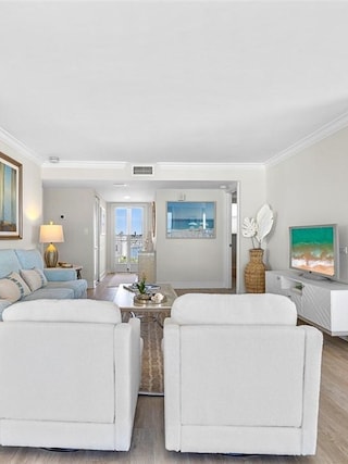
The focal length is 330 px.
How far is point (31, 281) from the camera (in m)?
3.994
